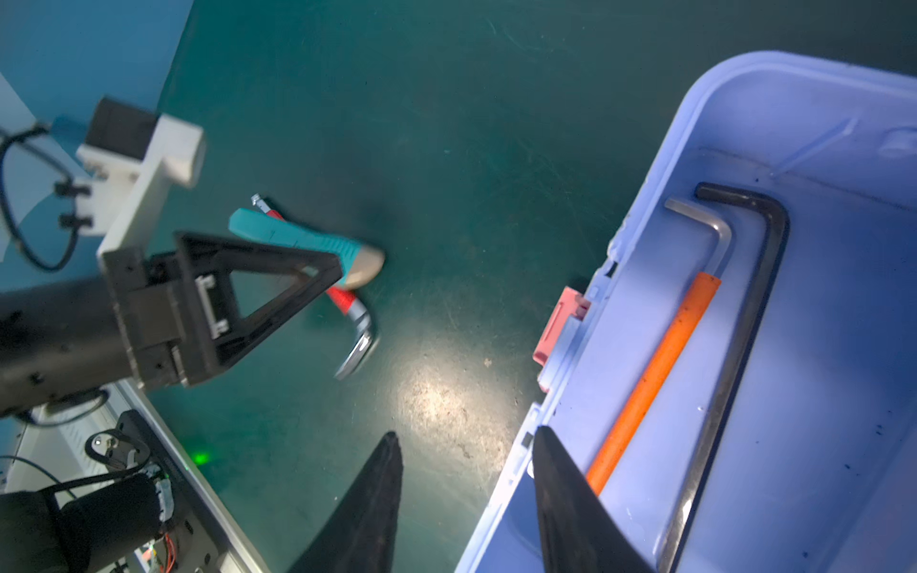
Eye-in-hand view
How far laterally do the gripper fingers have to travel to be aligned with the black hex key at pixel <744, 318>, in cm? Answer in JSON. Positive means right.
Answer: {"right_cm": 15.5}
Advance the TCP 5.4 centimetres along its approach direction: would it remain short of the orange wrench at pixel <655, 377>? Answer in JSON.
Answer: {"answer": true}
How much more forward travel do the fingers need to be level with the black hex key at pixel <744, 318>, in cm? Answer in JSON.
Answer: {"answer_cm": 8.0}
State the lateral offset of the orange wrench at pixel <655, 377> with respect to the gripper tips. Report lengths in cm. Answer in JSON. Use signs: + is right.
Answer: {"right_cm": 11.3}
